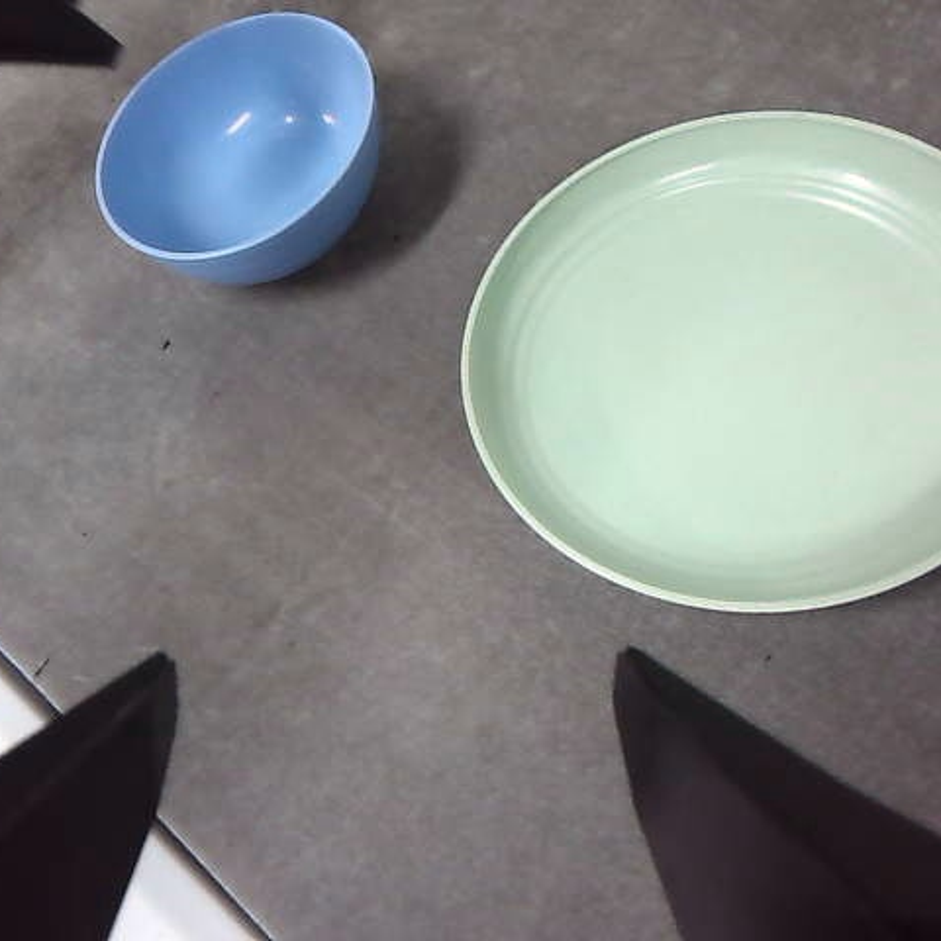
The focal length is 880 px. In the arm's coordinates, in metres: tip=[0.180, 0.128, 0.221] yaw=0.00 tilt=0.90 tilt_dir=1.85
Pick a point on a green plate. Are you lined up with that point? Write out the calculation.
Green plate: at (734, 357)
Spot straight below the gripper: (596, 827)
Error right in the picture ≈ 0.069 m
Error up in the picture ≈ 0.163 m
Picture right, in the arm's axes = (cos(yaw), sin(yaw)) = (cos(0.00), sin(0.00)) = (1.000, 0.000)
Picture up, in the arm's axes = (-sin(yaw), cos(yaw)) = (0.000, 1.000)
Move = error right × picture right + error up × picture up = 0.069 × (1.000, 0.000) + 0.163 × (0.000, 1.000) = (0.069, 0.163) m
New position = tip + move = (0.180, 0.128) + (0.069, 0.163) = (0.249, 0.291) m
Length of the move = √(0.069² + 0.163²) = 0.177 m
Lined up (within 0.02 m)? 0.177 ≥ 0.02, so no
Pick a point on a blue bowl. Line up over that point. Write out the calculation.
Blue bowl: at (236, 165)
Spot straight below the gripper: (596, 827)
Error right in the picture ≈ -0.146 m
Error up in the picture ≈ 0.316 m
Picture right, in the arm's axes = (cos(yaw), sin(yaw)) = (cos(0.00), sin(0.00)) = (1.000, 0.000)
Picture up, in the arm's axes = (-sin(yaw), cos(yaw)) = (0.000, 1.000)
Move = error right × picture right + error up × picture up = -0.146 × (1.000, 0.000) + 0.316 × (0.000, 1.000) = (-0.146, 0.316) m
New position = tip + move = (0.180, 0.128) + (-0.146, 0.316) = (0.034, 0.444) m
Length of the move = √((-0.146)² + 0.316²) = 0.348 m
Lined up already (within 0.02 m)? 0.348 ≥ 0.02, so no
